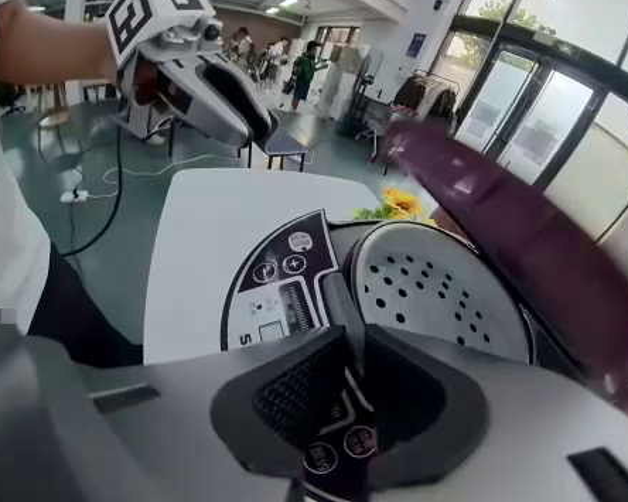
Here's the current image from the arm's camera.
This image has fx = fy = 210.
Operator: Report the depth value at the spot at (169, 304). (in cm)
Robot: About 31.1 centimeters.
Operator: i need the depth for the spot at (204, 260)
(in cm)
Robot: Roughly 37.8 centimeters from the viewpoint.
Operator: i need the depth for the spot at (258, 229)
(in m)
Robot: Approximately 0.459 meters.
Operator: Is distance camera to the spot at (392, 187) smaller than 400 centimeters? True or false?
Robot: true
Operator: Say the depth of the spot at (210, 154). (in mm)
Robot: Close to 1978 millimeters.
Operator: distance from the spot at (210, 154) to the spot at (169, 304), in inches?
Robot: 83.9 inches
